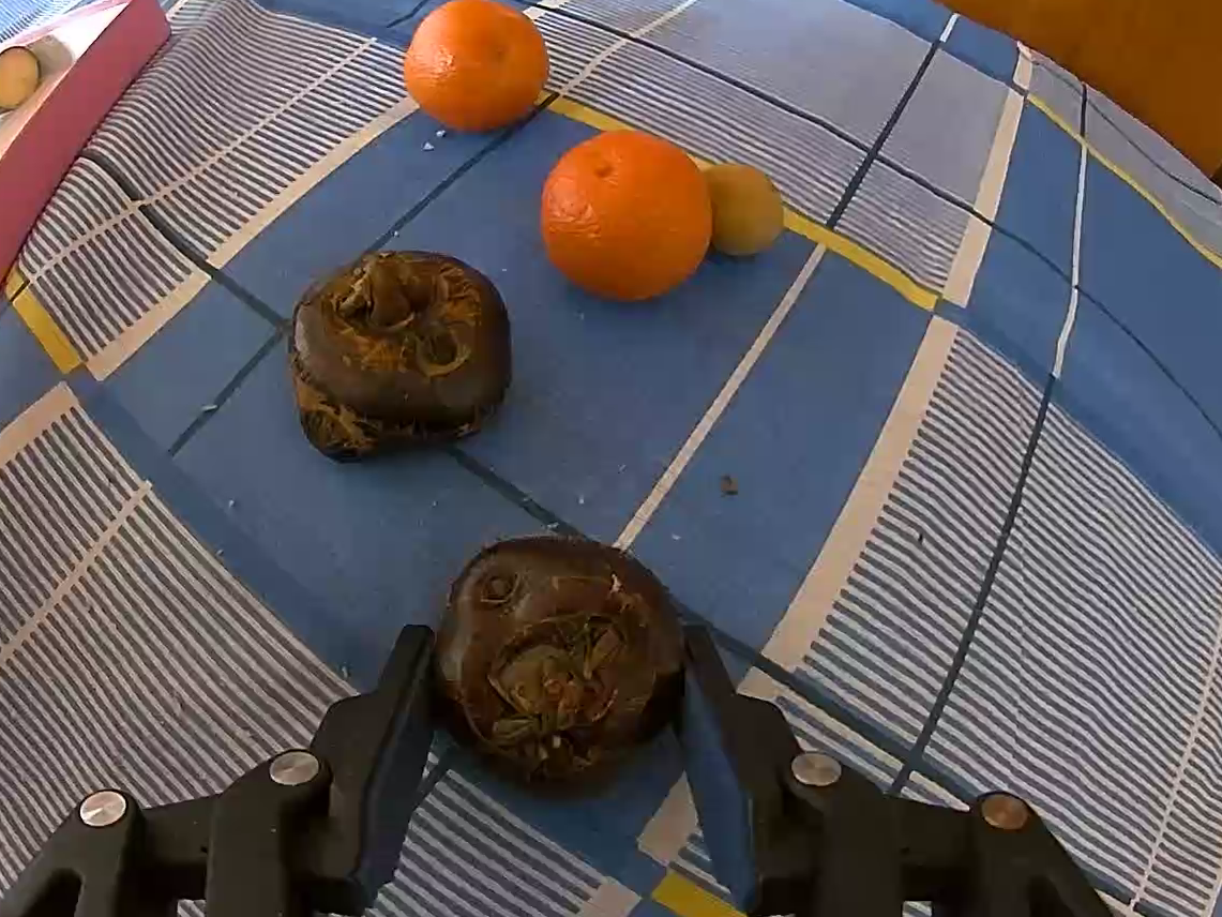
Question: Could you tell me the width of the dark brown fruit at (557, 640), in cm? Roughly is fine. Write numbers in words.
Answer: four centimetres

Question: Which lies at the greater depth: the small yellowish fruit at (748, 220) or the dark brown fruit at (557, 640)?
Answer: the small yellowish fruit

